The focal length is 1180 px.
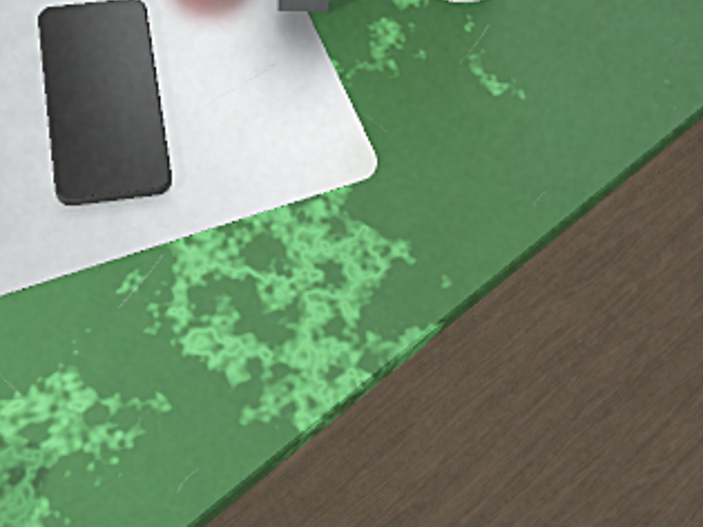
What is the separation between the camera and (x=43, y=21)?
81.4cm

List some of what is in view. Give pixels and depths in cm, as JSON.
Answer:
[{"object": "phone", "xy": [103, 101], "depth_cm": 79.1}]

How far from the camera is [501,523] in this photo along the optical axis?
1.671 metres

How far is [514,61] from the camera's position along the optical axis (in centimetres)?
85.1

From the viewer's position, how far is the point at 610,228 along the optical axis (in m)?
1.888

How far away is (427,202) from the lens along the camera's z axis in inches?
31.28

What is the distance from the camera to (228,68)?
823 mm

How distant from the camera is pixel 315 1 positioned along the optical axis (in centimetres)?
83.8

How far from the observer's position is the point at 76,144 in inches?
30.54
